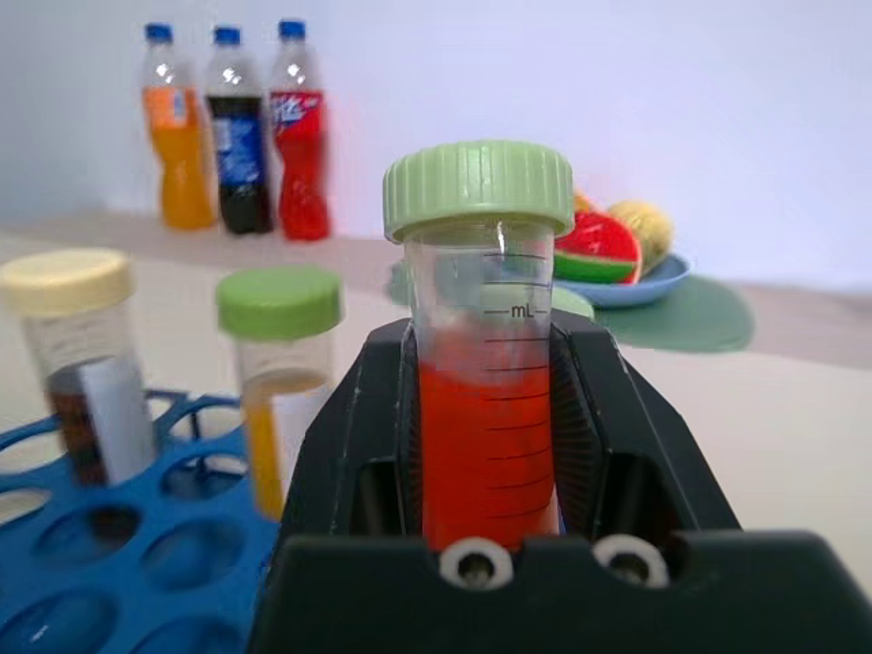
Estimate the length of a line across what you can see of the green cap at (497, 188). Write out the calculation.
Physical size ≈ 3.0 cm
Opposite edges: (384, 193), (572, 185)
Size in the image = sqrt((572 - 384)^2 + (193 - 185)^2) = 188 px
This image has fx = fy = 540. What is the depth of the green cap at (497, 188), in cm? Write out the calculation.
Distance = focal length * physical size / size in the image = 540 * 3.0 / 188 = 8.6 cm
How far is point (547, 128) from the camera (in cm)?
58.5
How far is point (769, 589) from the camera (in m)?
0.051
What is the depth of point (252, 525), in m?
0.162
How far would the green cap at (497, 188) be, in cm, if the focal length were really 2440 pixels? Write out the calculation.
Distance = focal length * physical size / size in the image = 2440 * 3.0 / 188 = 38.9 cm
